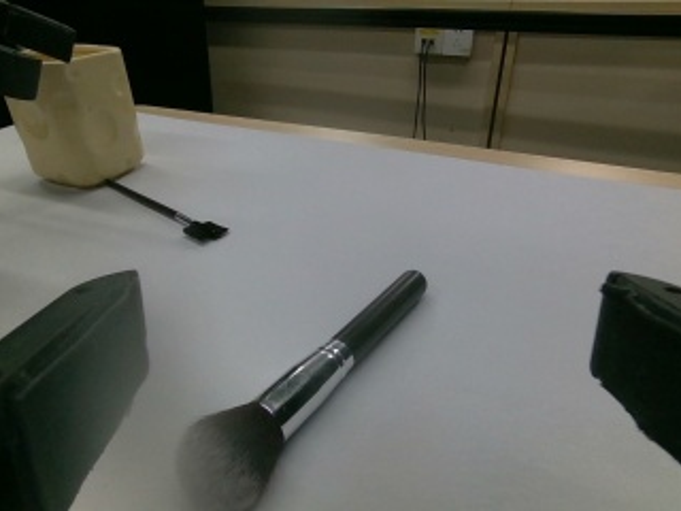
Planning a pinch grasp: is the chrome ferrule at pixel (299, 392) narrower than the 0.31 inches finger gap? Write 1 for yes and 0 for no.
Answer: 0
Q: distance between the cup at pixel (75, 124) and the brush at pixel (233, 443)? (Unit: inches) A rough figure will do. Number only.
Answer: 13
Tell me the distance from the camera to the chrome ferrule at pixel (299, 392). (Unit: inches) A rough figure will do. Number only.
Answer: 8
